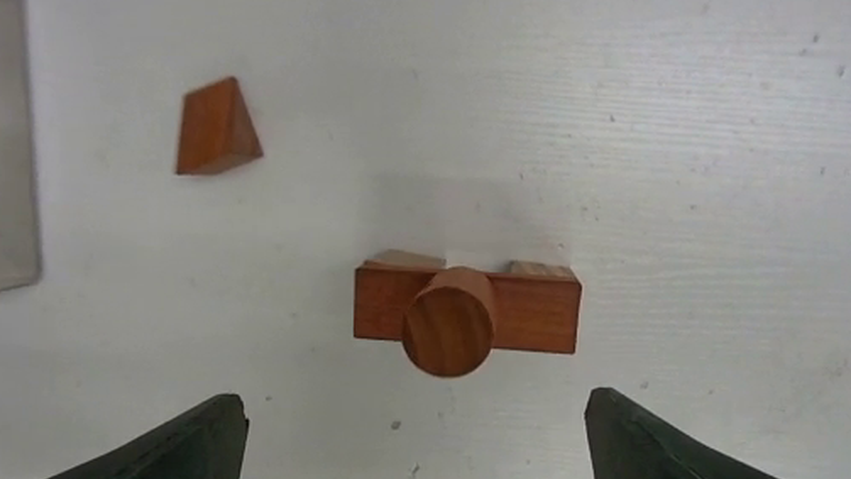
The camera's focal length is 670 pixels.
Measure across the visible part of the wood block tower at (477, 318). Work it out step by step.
True size ≈ 8.8 cm
Edges: (354, 308), (575, 327)
Size in pixels = √((575 - 354)² + (327 - 308)²) = 222 px
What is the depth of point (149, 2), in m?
0.329
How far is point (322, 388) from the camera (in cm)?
35.7
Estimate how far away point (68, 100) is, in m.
0.343
